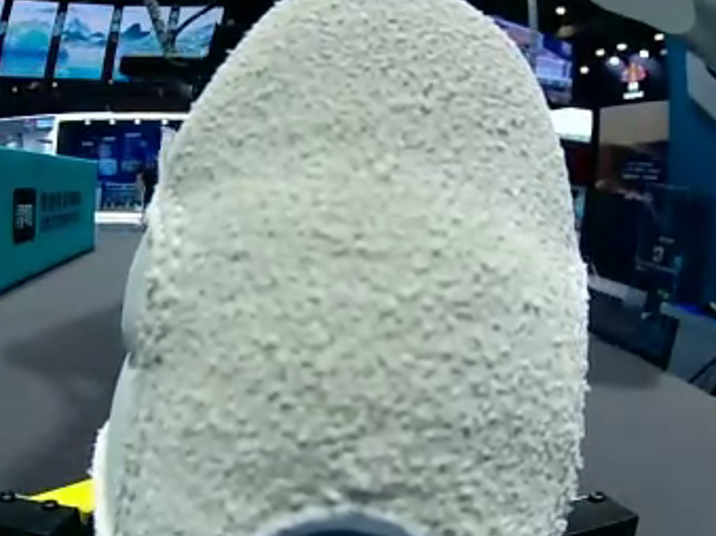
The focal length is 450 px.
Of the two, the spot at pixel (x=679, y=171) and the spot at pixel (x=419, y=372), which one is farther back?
the spot at pixel (x=679, y=171)
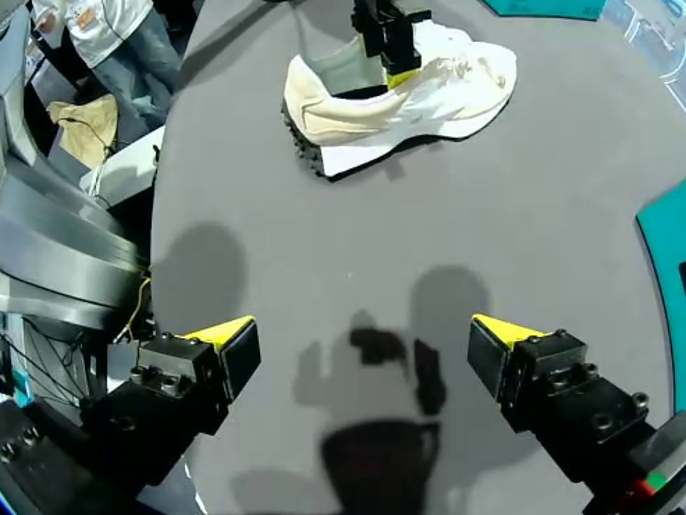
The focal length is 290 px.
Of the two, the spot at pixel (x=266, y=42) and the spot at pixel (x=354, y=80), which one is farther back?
the spot at pixel (x=266, y=42)
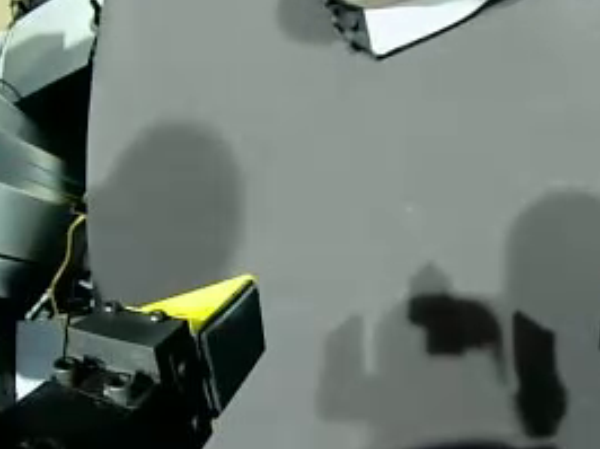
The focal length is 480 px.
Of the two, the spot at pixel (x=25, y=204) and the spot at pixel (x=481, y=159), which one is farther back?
the spot at pixel (x=25, y=204)
